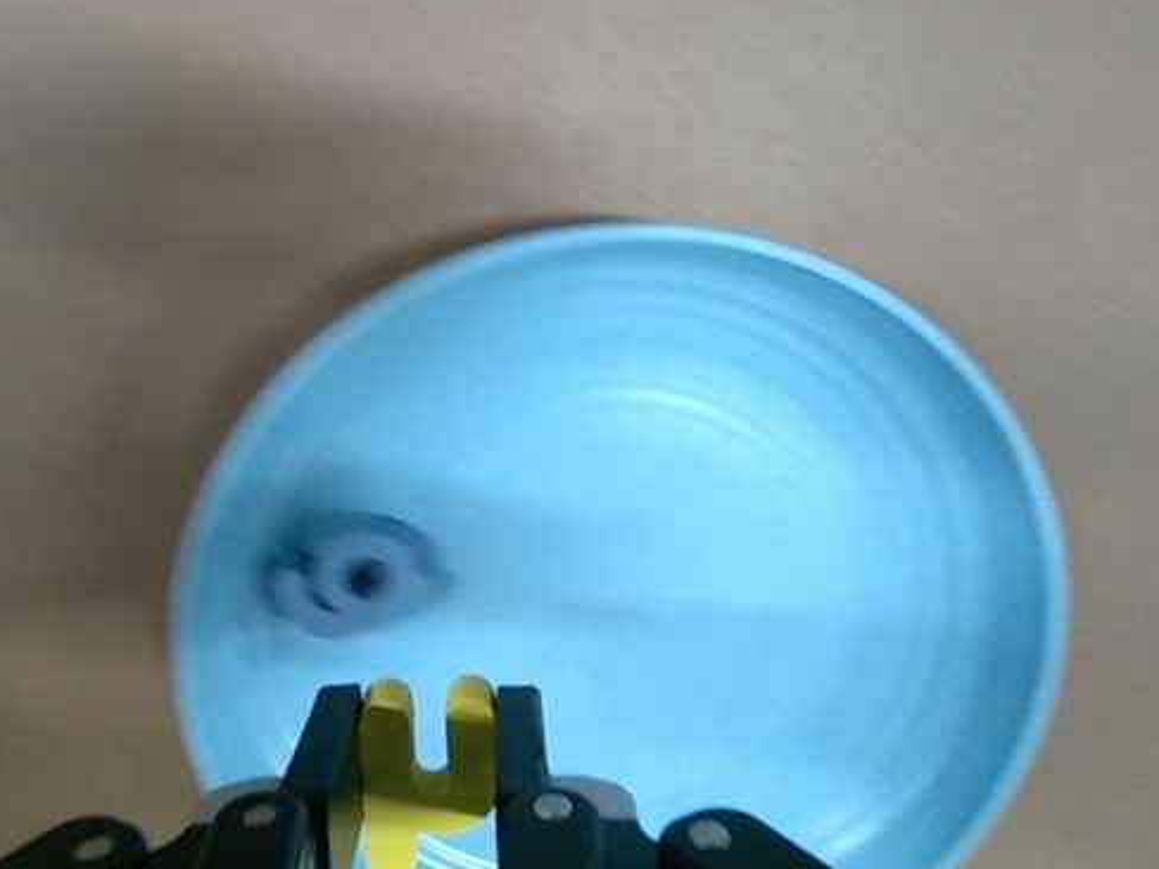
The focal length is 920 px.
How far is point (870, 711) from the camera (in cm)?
23.1
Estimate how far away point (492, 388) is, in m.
0.207
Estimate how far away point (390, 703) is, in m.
0.152
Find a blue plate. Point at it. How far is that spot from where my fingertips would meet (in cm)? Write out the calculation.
Where the fingertips would meet: at (429, 732), depth ≈ 16.4 cm
Blue plate: at (699, 490), depth ≈ 21.6 cm
Ahead = object depth - fingertip depth = 21.6 - 16.4 = 5.2 cm
Right of the fingertips ≈ 6.0 cm
Down from the fingertips ≈ -3.8 cm
Straight-line distance = sqrt(ahead^2 + right^2 + down^2) = sqrt(5.2^2 + 6.0^2 + (-3.8)^2) = 8.8 cm
